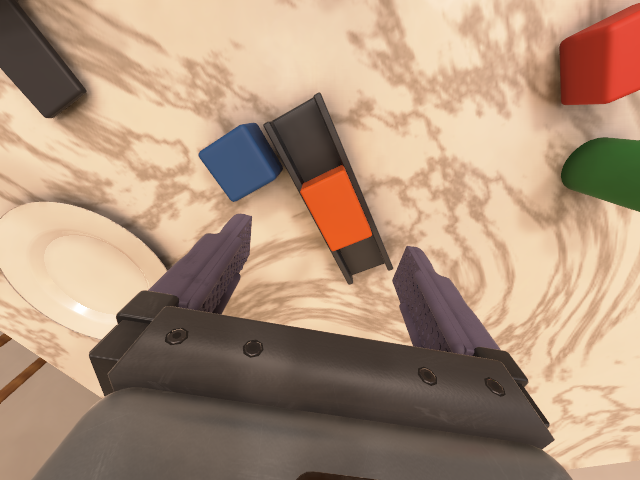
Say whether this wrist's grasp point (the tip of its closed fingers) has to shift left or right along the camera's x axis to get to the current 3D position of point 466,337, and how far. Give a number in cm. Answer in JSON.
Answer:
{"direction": "right", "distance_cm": 5.0}

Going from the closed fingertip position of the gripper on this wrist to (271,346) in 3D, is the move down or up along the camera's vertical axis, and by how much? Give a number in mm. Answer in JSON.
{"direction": "down", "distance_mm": 20}

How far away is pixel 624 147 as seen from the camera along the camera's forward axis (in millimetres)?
233

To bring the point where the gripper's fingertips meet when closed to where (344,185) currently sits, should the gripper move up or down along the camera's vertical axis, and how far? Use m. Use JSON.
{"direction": "up", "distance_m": 0.060}

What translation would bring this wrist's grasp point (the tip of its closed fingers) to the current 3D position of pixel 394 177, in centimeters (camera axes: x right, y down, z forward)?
(8.6, -8.2, 14.1)

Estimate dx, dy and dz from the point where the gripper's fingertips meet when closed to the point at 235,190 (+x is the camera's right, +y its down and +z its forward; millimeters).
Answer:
(-94, -59, 104)

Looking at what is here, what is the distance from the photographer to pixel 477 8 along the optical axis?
0.723ft

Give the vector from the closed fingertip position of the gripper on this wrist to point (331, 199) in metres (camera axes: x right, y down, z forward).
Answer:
(0.008, -0.048, 0.094)

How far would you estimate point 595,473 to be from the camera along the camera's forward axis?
2.349ft

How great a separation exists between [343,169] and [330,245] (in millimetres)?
84

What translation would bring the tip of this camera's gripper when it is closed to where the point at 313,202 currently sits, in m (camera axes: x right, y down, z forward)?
(-0.011, -0.045, 0.097)

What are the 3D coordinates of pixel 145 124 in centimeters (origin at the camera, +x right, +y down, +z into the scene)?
(-19.9, -13.2, 27.7)

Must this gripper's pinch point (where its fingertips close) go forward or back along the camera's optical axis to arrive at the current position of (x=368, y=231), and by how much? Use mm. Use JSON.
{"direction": "forward", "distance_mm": 110}

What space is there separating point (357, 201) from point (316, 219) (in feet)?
0.154

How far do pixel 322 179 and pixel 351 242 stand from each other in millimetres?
77

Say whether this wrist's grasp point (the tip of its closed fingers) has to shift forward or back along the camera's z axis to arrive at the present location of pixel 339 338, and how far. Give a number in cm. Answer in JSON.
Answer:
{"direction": "back", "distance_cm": 8.9}

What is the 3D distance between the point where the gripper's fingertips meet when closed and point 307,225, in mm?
178

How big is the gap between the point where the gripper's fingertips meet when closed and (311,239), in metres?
0.186

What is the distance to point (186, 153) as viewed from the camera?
29.0 centimetres

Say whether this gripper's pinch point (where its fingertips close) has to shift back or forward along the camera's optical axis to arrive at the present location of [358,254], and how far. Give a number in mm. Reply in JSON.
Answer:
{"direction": "forward", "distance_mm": 173}
